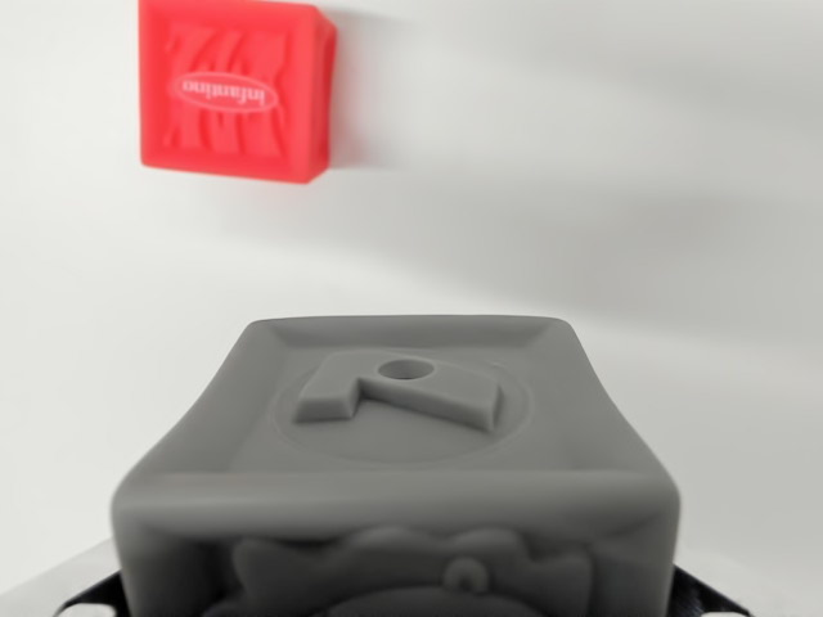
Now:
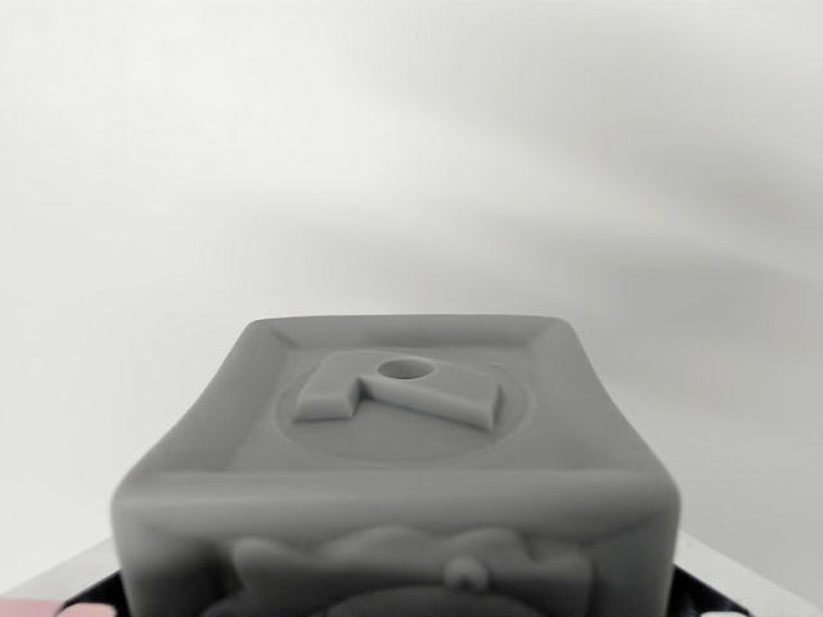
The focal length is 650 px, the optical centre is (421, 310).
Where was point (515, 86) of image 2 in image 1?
[734, 364]
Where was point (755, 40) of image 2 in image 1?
out of view
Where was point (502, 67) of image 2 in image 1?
[722, 350]
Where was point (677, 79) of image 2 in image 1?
out of view
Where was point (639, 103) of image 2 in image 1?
out of view
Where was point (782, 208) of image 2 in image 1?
out of view
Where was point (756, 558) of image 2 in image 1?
out of view
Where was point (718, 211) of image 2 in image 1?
out of view
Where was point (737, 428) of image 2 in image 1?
out of view
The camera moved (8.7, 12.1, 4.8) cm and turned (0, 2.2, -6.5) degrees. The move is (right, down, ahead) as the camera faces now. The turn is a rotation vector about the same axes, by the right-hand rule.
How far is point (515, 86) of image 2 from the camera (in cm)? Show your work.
Same point in image 1: (734, 364)
Lens distortion: small
Corrected for the turn = (734, 364) rotated by (0, -2.2, 6.5) degrees = (696, 396)
Disparity in y = 396 − 86 = 310 px
Pixels from centre = 396 − 310 = 86 px
Depth = (focal length × move down − pixels from centre × move ahead) ÷ disparity = (650 × 12.1 − 86 × 4.8) ÷ 310 = (7865 − 412.8) ÷ 310 = 7452.2 ÷ 310 = 24.0 cm
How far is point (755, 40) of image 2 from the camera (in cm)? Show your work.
Same point in image 1: out of view, so can't triangulate
Estimated depth ≈ 23.7 cm
